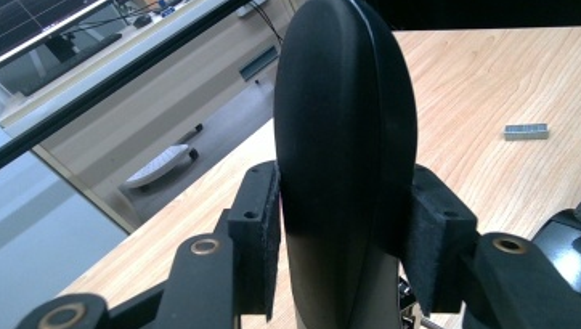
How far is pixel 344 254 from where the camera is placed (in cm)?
8.2

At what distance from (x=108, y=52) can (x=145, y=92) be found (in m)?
0.19

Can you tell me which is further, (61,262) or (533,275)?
(61,262)

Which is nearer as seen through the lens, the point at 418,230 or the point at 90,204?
the point at 418,230

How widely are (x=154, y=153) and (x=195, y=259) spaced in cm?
153.6

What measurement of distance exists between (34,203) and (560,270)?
1473 mm

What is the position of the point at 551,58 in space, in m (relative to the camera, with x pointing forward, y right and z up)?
(0.406, 0.311, 0.126)

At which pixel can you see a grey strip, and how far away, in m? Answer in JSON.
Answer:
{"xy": [527, 130], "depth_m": 0.333}

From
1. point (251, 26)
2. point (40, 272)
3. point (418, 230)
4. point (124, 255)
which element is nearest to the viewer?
point (418, 230)

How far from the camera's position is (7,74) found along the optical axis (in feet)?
5.54

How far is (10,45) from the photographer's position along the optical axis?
1430 millimetres

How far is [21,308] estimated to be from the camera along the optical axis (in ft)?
4.29

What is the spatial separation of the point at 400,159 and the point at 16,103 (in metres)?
1.61

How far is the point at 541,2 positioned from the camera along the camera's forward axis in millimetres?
1131

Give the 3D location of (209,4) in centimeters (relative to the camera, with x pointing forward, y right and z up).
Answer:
(122.3, -28.1, 55.8)

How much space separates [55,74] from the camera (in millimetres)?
1367

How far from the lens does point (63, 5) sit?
1491mm

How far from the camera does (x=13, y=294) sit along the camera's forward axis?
4.195 ft
